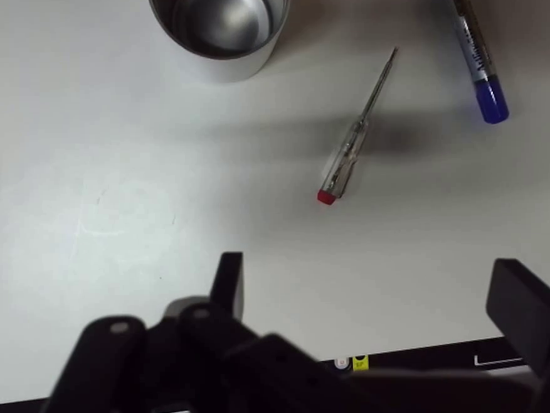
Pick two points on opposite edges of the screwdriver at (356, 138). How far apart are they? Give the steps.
True size ≈ 12.2 cm
Edge pixels: (325, 203), (389, 71)
Apparent size = √((389 - 325)² + (203 - 71)²) = 147 px
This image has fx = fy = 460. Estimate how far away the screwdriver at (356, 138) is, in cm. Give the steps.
Depth = focal length · true size / apparent size = 460 · 12.2 / 147 = 38.2 cm
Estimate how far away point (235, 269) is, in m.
0.142
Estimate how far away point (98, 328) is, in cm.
10.7
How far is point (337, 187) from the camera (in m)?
0.392
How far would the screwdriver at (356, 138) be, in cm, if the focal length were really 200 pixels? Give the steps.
Depth = focal length · true size / apparent size = 200 · 12.2 / 147 = 16.6 cm
